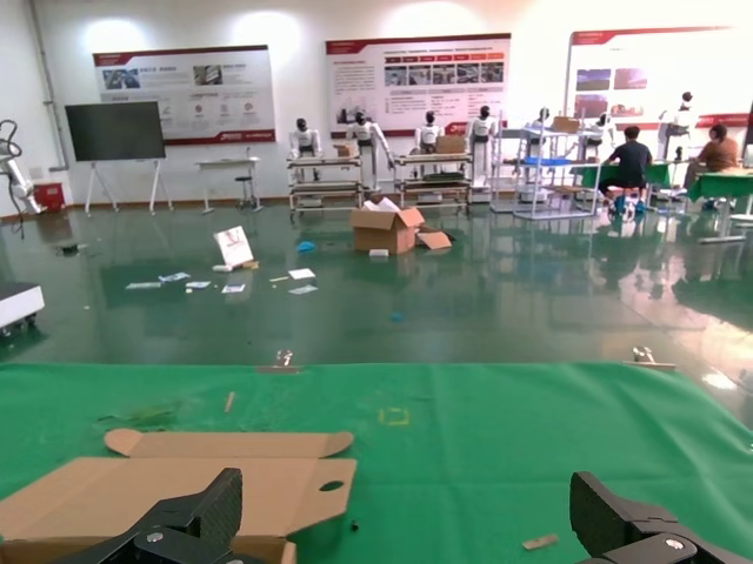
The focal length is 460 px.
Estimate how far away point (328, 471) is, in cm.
48.4
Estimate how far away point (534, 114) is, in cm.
633.0
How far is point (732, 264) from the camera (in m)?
4.28
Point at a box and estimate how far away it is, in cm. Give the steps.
Location: (378, 228)
Endpoints: (351, 223), (414, 231)
Size in the image = sqrt((414 - 351)**2 + (231 - 223)**2) = 64 px
Physical size ~ 60.2 cm
Distance from the camera = focal length * physical size / size in the image = 460 * 60.2 / 64 = 432.7 cm
